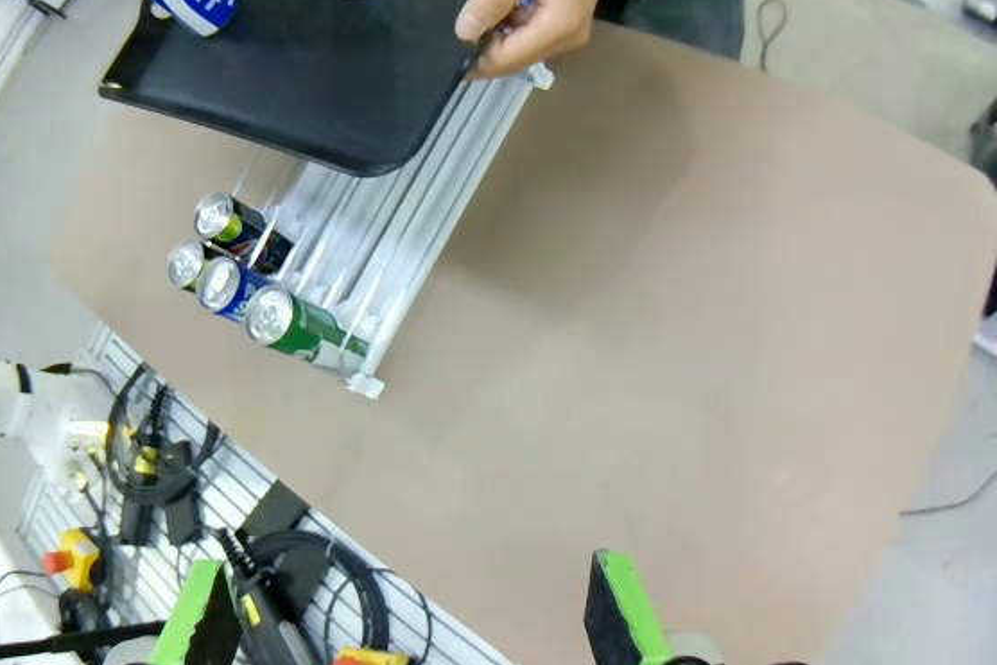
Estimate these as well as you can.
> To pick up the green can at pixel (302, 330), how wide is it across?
46 mm, roughly.
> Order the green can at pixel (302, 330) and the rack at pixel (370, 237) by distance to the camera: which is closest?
The green can, by the look of it.
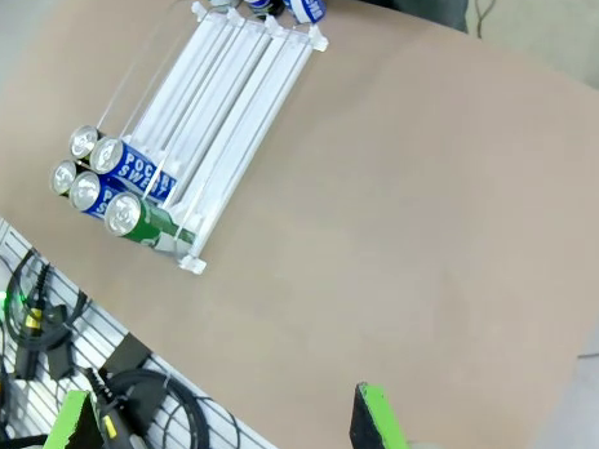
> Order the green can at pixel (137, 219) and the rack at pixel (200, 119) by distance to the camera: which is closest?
The green can, by the look of it.
